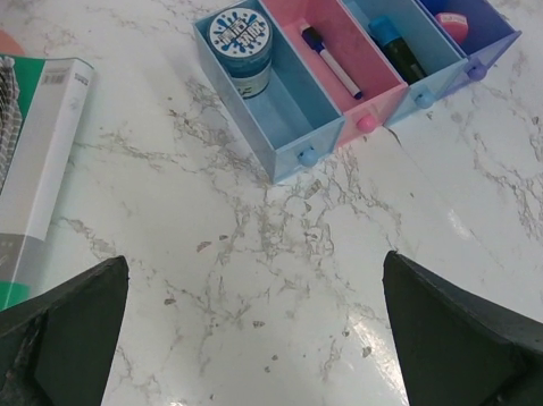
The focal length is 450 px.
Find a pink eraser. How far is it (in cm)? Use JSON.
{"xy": [454, 24], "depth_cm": 48.1}
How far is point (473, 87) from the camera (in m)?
0.52
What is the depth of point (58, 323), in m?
0.10
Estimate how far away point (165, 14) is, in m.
0.53
